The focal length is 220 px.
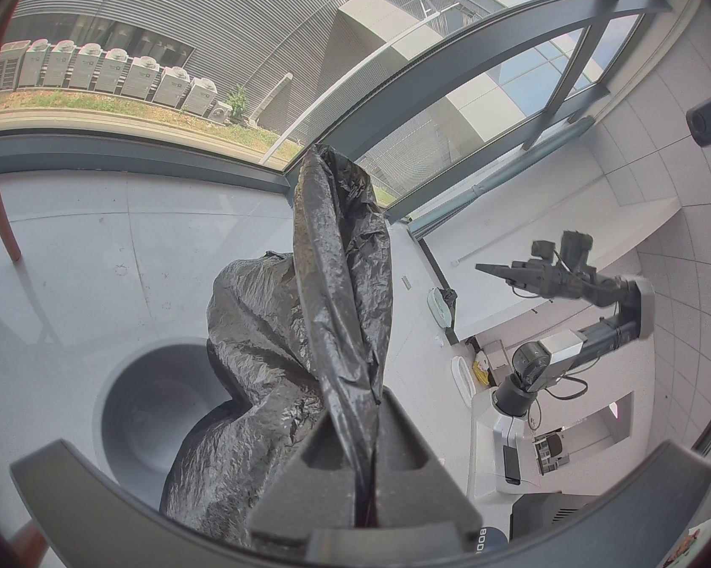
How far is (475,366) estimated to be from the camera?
103.78 inches

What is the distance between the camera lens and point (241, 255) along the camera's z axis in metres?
0.617

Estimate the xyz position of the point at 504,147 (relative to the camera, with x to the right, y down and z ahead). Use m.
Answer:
(1.436, -1.293, 1.634)

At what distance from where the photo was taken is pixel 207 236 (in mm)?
541

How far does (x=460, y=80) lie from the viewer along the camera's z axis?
55.5 centimetres

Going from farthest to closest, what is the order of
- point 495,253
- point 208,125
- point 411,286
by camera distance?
point 495,253 → point 411,286 → point 208,125

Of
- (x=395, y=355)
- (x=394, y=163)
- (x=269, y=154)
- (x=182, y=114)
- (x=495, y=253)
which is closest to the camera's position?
(x=182, y=114)

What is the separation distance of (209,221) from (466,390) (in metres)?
2.091

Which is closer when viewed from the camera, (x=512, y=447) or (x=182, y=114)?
(x=512, y=447)

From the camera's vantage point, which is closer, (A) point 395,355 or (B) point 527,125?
(A) point 395,355

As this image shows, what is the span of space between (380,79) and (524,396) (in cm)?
106.2

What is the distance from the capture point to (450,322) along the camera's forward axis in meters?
2.116

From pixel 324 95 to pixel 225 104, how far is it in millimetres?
339

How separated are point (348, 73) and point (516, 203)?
9.060 feet

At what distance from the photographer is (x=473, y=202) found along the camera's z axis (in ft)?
8.418

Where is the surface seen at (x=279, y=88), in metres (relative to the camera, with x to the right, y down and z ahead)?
(-0.234, -0.595, 0.506)

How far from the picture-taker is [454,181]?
6.330ft

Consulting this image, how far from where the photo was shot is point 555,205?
2.100m

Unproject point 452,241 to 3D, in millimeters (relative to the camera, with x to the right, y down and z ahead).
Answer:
(1323, -578, 2815)

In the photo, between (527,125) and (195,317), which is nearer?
(195,317)

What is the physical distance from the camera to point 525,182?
2.221 metres

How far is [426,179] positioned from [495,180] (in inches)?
44.04

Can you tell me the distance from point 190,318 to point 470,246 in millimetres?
3028
